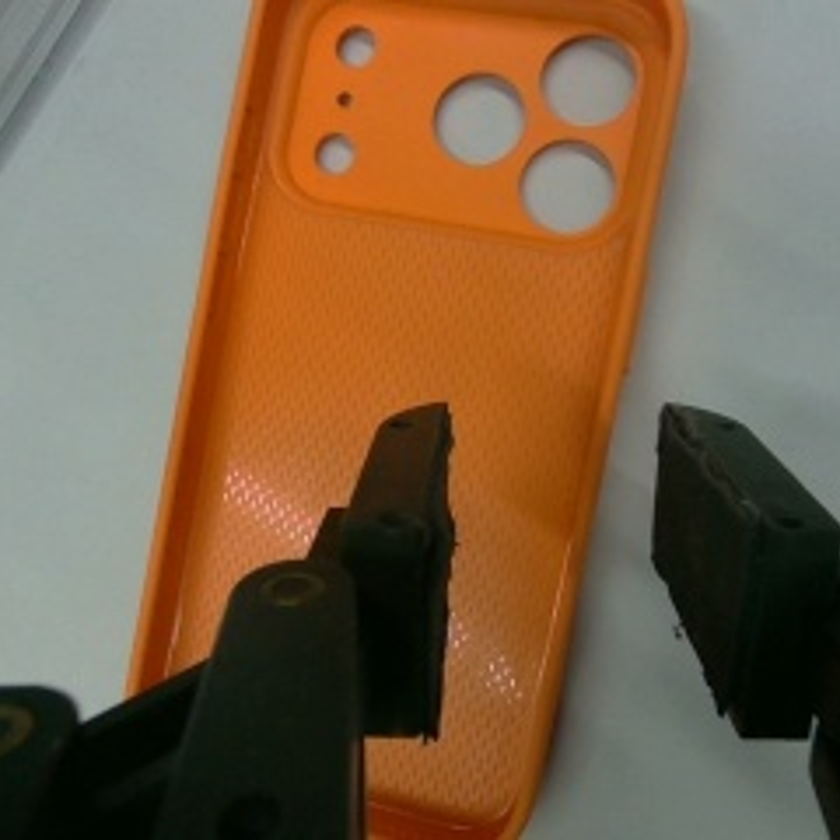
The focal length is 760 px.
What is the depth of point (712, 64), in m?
0.132
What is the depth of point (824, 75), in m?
0.129
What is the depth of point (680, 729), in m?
0.130
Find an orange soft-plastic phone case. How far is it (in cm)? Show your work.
Location: (400, 295)
Opposite edges: (190, 354), (609, 433)
Span in pixels = sqrt((609 - 190)^2 + (433 - 354)^2) = 426 px
Real span: about 7.6 cm
Distance = focal length * real span / span in pixels = 760 * 7.6 / 426 = 13.6 cm
